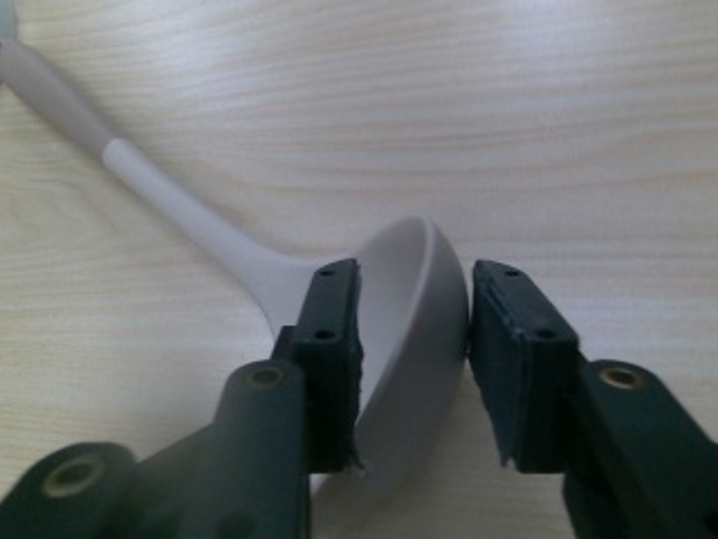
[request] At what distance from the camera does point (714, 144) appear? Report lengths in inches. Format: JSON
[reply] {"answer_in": 6.1}
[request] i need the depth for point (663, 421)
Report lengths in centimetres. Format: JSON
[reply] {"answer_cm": 6.0}
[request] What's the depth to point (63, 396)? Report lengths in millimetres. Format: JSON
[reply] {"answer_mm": 176}
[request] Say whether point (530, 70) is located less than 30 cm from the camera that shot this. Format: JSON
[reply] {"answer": true}
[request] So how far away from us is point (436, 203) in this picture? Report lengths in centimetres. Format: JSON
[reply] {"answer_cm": 17.1}
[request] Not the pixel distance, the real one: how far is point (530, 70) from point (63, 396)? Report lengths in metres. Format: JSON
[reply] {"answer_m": 0.209}
